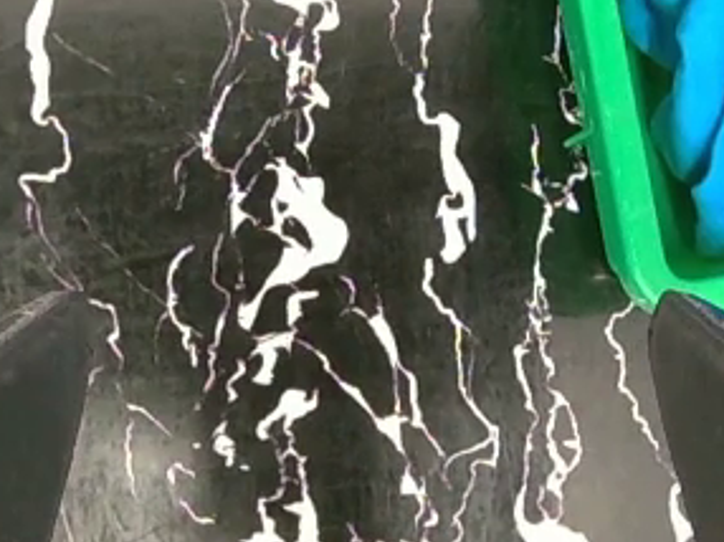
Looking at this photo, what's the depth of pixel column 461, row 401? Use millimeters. Approximately 347 millimetres.
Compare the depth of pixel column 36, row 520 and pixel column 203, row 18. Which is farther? Pixel column 203, row 18.
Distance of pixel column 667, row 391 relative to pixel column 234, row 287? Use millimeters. Approximately 216 millimetres.
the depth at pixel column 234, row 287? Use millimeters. Approximately 342 millimetres.
